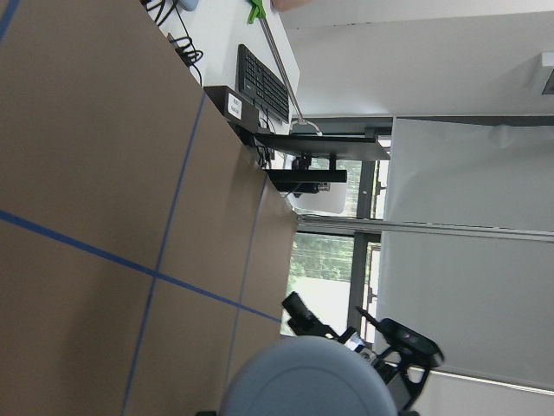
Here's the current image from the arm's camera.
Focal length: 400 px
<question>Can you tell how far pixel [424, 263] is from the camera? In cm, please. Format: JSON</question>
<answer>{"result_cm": 260.5}</answer>
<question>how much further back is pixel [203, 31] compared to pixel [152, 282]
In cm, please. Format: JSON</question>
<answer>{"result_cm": 28.3}</answer>
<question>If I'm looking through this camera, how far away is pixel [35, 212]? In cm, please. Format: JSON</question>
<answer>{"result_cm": 50.9}</answer>
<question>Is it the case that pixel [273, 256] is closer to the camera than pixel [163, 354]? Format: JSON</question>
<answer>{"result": false}</answer>
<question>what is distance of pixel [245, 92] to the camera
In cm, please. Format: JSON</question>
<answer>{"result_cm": 123.9}</answer>
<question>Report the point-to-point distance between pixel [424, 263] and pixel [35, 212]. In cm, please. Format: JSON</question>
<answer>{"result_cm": 247.2}</answer>
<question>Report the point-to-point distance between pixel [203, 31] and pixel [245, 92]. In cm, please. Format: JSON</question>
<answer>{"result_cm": 25.0}</answer>
